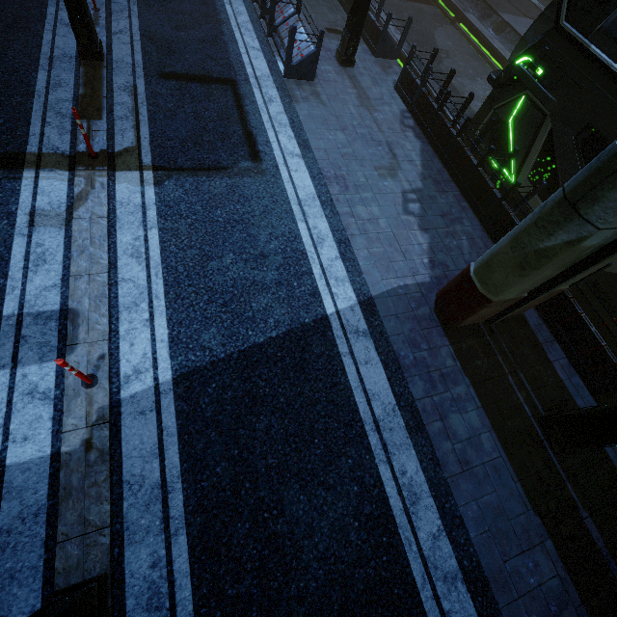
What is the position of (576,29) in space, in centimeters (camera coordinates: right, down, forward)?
(598, -624, 690)

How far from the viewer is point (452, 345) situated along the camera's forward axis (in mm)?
6195

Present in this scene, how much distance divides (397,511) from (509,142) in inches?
398

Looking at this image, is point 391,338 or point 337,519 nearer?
point 337,519

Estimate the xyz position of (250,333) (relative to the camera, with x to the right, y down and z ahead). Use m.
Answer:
(-1.01, 0.43, 5.37)

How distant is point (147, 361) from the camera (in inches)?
188

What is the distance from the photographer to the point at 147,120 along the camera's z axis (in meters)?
7.24

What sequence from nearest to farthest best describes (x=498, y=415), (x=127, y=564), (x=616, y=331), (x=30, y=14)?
(x=127, y=564) < (x=498, y=415) < (x=616, y=331) < (x=30, y=14)

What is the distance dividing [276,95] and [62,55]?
5.33 m

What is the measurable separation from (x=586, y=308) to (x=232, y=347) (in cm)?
886

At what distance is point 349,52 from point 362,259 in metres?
8.25

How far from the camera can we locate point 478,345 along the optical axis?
20.8ft

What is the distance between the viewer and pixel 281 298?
5.82 metres

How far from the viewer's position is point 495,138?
9.45 metres

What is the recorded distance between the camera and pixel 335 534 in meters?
4.27

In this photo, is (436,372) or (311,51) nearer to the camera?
(436,372)

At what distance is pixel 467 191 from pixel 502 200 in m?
1.15

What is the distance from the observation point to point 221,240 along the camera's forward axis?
6.14 meters

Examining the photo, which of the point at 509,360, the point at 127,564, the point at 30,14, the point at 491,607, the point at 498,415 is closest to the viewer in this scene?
the point at 127,564

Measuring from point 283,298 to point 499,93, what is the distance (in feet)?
30.6

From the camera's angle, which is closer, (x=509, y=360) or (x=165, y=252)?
(x=165, y=252)

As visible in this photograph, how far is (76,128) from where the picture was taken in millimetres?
6684

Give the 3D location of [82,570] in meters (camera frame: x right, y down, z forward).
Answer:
(-2.60, 3.01, 3.55)
